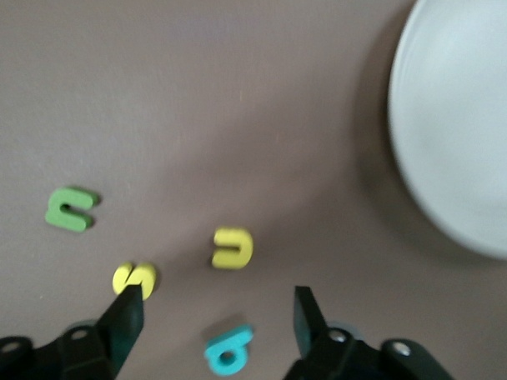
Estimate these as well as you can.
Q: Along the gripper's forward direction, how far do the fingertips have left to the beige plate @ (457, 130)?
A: 5.3 centimeters more.
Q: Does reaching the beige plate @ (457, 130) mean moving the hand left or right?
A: That's right.
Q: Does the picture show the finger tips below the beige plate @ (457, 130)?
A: Yes.
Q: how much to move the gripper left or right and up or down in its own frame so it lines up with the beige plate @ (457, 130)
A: The gripper should go 15.1 centimeters to the right and 8.7 centimeters up.
